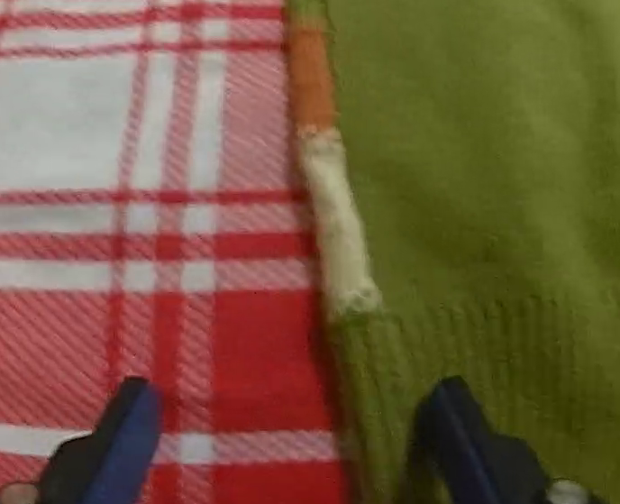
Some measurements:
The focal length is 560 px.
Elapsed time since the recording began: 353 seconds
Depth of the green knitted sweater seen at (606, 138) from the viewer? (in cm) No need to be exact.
In this image, the depth of the green knitted sweater seen at (606, 138) is roughly 14 centimeters.
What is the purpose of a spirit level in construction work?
A spirit level is used to check whether a surface is horizontal or vertical.
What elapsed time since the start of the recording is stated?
353 seconds
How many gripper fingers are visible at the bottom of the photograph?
There are two gripper fingers visible.
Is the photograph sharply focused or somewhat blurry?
Somewhat blurry
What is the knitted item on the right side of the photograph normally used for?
Wearing for warmth
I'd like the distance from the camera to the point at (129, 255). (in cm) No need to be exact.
The camera's distance to the point at (129, 255) comes out to 13 centimeters.
